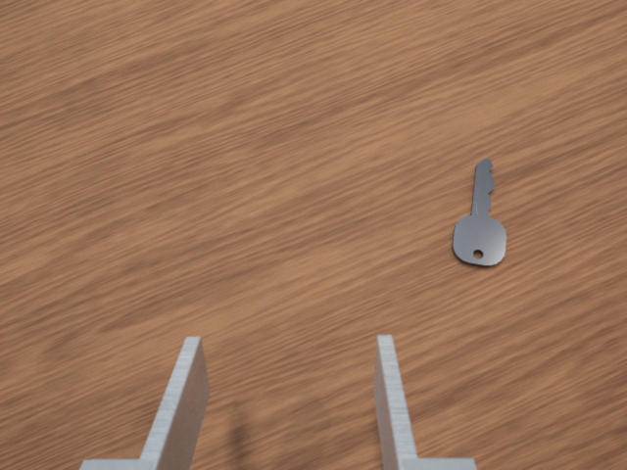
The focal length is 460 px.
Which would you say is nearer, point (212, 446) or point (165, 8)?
point (212, 446)

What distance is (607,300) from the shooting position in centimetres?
17.7

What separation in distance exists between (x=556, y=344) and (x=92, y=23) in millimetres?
266

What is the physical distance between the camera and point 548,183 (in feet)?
0.63

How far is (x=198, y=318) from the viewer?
7.43 inches

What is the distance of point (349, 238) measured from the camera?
0.635 feet

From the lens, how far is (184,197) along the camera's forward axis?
0.676ft

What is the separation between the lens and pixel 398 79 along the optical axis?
21.5cm

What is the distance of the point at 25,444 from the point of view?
7.06 inches

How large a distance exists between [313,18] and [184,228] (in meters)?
0.12

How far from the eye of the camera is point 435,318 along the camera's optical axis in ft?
0.59

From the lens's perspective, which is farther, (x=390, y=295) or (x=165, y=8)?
(x=165, y=8)

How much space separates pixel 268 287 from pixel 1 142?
153 mm

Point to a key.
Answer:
[480,224]

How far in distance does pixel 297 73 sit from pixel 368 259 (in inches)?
3.85

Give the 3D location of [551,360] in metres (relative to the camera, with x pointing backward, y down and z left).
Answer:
(-0.172, 0.047, -0.089)

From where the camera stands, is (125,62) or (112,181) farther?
(125,62)

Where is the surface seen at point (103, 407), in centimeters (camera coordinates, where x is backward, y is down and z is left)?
(-18.1, 6.8, 8.3)
